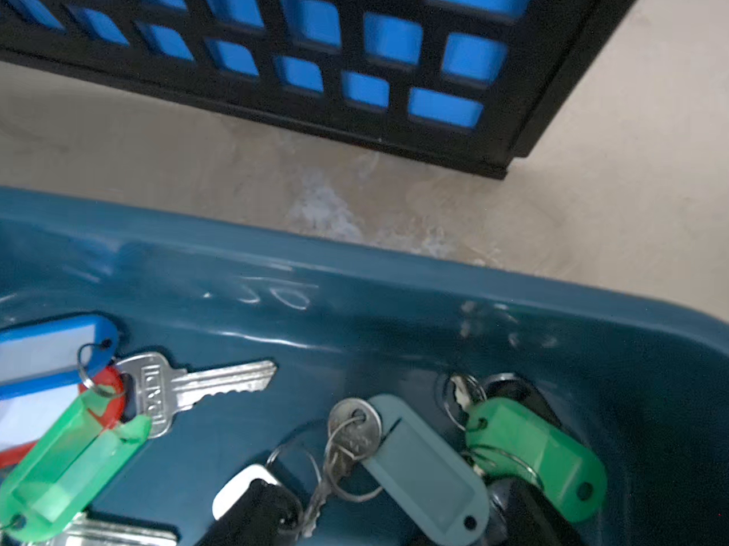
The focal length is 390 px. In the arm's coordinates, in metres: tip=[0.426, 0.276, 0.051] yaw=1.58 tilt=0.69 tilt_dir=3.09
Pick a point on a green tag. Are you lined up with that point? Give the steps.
Green tag: pixel (506, 427)
Spot straight below the gripper: (389, 484)
Error right in the image ≈ 0.036 m
Error up in the image ≈ 0.016 m
Image right, in the arm's axes = (cos(yaw), sin(yaw)) = (cos(1.58), sin(1.58)) = (-0.009, 1.000)
Image up, in the arm's axes = (-sin(yaw), cos(yaw)) = (-1.000, -0.009)
Move = error right · image right + error up · image up = 0.036 · (-0.009, 1.000) + 0.016 · (-1.000, -0.009) = (-0.016, 0.036) m
Target = tip + move = (0.426, 0.276) + (-0.016, 0.036) = (0.410, 0.312) m
Length of the move = √((-0.016)² + 0.036²) = 0.039 m
Lined up (within 0.02 m)? 0.039 ≥ 0.02, so no
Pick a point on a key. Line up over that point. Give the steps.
Key: pixel (90, 534)
Spot straight below the gripper: (389, 484)
Error right in the image ≈ -0.092 m
Error up in the image ≈ -0.015 m
Image right, in the arm's axes = (cos(yaw), sin(yaw)) = (cos(1.58), sin(1.58)) = (-0.009, 1.000)
Image up, in the arm's axes = (-sin(yaw), cos(yaw)) = (-1.000, -0.009)
Move = error right · image right + error up · image up = -0.092 · (-0.009, 1.000) + (-0.015) · (-1.000, -0.009) = (0.016, -0.092) m
Target = tip + move = (0.426, 0.276) + (0.016, -0.092) = (0.442, 0.184) m
Length of the move = √(0.016² + (-0.092)²) = 0.093 m
Lined up to begin with (within 0.02 m)? 0.093 ≥ 0.02, so no
